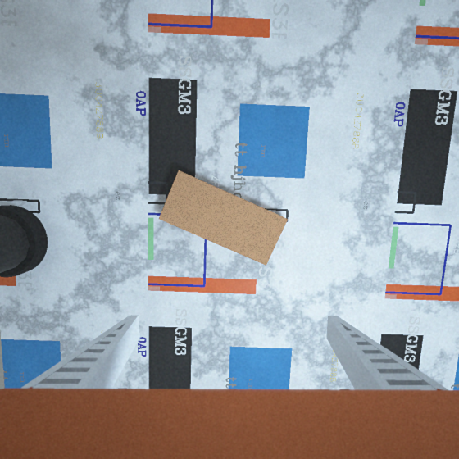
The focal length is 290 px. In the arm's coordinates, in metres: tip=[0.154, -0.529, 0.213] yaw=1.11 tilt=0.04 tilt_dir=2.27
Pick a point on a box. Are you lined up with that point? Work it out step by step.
Box: at (222, 218)
Spot straight below the gripper: (229, 230)
Gap right in the image ≈ -0.008 m
Gap up in the image ≈ 0.014 m
Image right, in the arm's axes = (cos(yaw), sin(yaw)) = (cos(1.11), sin(1.11)) = (0.445, 0.896)
Image up, in the arm's axes = (-sin(yaw), cos(yaw)) = (-0.896, 0.445)
Move = gap right × image right + gap up × image up = -0.008 × (0.445, 0.896) + 0.014 × (-0.896, 0.445) = (-0.016, -0.001) m
New position = tip + move = (0.154, -0.529) + (-0.016, -0.001) = (0.138, -0.530) m
Distance to move = √((-0.016)² + (-0.001)²) = 0.016 m
Lined up (within 0.02 m)? 0.016 < 0.02, so yes
